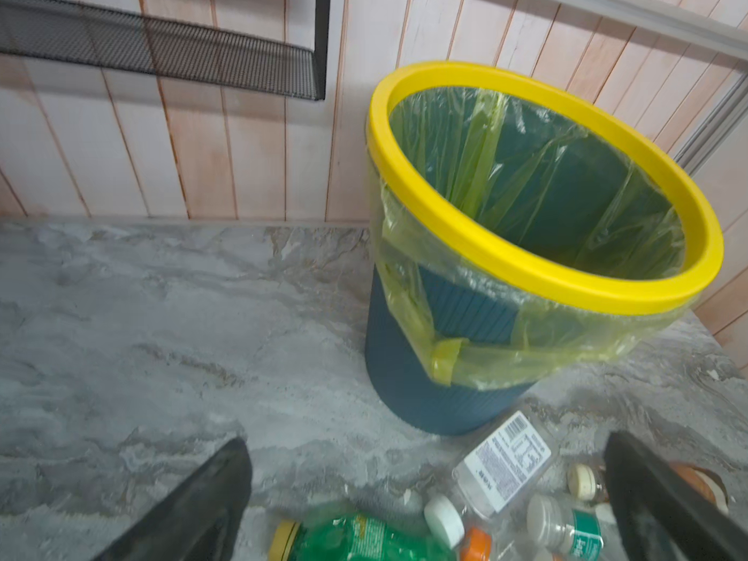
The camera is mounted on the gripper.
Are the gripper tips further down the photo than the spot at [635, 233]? Yes.
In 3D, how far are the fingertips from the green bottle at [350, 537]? About 290mm.
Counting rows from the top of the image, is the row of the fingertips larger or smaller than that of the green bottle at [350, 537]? Smaller.
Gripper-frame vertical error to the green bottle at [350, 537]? 259mm down.
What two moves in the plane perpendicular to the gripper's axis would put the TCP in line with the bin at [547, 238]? 145mm right / 90mm down.
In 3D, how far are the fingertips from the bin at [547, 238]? About 362mm.
